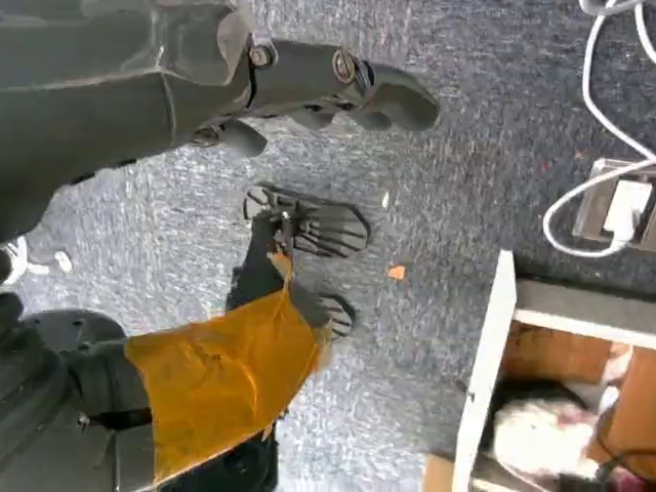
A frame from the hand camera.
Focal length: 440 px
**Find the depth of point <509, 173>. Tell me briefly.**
From the lens, point <509, 173> is about 24.6 in away.

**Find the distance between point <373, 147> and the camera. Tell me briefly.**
In camera coordinates, point <373, 147> has a depth of 27.0 in.

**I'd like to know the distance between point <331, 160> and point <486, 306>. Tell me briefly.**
The vector from point <331, 160> to point <486, 306> has a length of 13.7 in.

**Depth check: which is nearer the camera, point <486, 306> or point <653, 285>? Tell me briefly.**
Weighing point <486, 306> against point <653, 285> for camera distance, the nearer is point <653, 285>.

